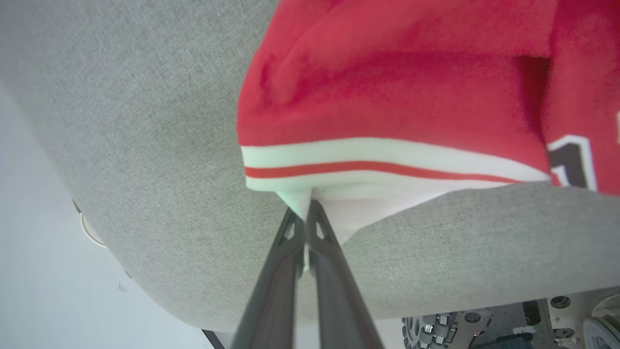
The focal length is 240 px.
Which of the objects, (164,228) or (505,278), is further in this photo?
(164,228)

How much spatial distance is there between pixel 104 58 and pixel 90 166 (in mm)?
114

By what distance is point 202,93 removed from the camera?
0.472 ft

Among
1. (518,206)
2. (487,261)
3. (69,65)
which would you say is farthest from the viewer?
(69,65)

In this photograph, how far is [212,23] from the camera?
126 mm

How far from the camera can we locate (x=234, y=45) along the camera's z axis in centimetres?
12.7

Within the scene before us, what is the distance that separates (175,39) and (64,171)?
0.229m

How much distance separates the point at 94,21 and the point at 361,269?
0.258 meters

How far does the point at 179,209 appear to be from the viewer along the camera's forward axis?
19.5cm

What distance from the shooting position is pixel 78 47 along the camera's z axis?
0.167m

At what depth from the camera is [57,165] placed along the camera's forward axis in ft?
0.797

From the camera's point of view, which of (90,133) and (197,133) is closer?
(197,133)

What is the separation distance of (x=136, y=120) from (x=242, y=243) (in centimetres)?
12.3

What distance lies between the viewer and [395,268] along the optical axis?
16.7 centimetres

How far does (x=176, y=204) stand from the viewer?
7.62 inches

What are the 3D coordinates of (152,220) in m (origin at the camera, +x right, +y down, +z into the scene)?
(-0.147, 0.034, 0.213)

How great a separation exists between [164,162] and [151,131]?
25 mm

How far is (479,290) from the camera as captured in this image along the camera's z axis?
162mm

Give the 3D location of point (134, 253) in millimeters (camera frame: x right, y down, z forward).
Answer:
(-192, 75, 247)

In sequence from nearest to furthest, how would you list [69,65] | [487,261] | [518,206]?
[518,206]
[487,261]
[69,65]

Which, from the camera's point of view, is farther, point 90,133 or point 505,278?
point 90,133

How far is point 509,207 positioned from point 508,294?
7.8cm

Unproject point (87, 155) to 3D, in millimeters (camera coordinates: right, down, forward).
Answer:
(-213, -27, 213)
